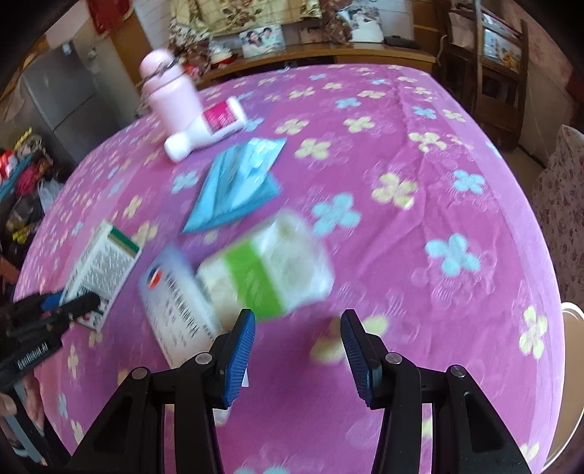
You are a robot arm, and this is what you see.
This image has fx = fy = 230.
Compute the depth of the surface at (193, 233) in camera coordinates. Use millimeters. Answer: That's 187mm.
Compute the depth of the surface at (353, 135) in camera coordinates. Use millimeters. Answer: That's 215mm.
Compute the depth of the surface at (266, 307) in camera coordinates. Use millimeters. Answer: That's 125mm.
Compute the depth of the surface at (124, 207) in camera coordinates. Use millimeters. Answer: That's 252mm.
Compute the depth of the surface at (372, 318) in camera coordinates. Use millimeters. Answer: That's 124mm.
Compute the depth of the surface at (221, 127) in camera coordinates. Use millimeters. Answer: That's 238mm.
